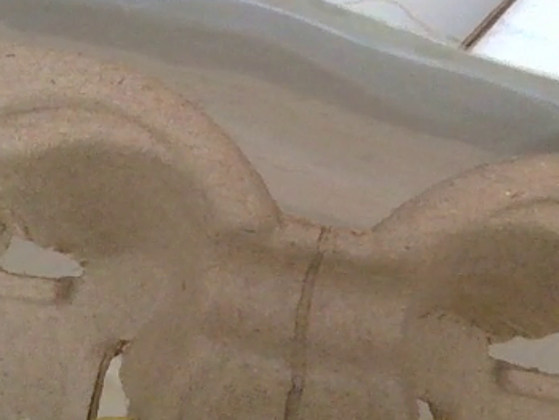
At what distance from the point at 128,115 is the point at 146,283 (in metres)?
0.03

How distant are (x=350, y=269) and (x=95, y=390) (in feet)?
0.17

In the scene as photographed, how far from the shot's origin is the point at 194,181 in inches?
3.38

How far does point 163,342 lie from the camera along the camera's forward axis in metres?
0.10

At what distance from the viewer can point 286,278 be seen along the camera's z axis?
0.281 feet

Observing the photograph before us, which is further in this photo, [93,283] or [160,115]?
[93,283]

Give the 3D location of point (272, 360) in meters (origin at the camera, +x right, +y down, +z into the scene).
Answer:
(-0.001, 0.020, 0.084)

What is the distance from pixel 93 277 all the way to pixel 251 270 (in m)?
0.04

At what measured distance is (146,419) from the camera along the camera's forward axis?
8.7 cm

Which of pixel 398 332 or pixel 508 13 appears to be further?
pixel 508 13

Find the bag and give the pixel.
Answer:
(398, 51)

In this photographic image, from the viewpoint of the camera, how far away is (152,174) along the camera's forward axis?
89 mm

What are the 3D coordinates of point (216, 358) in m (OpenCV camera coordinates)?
(-0.009, 0.020, 0.085)

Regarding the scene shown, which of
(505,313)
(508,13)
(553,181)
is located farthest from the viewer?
(508,13)

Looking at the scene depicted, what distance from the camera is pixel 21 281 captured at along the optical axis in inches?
4.32

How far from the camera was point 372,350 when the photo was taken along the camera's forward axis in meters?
0.09

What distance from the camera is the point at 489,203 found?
0.08 m
